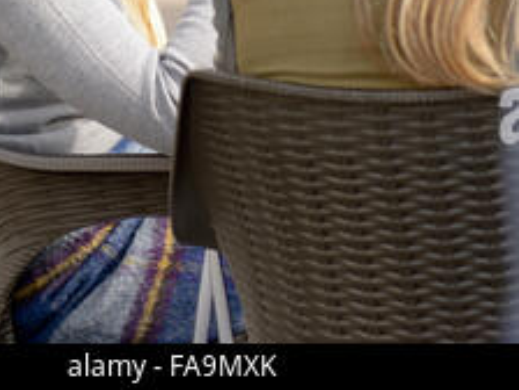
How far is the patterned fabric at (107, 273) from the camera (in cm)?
440.2
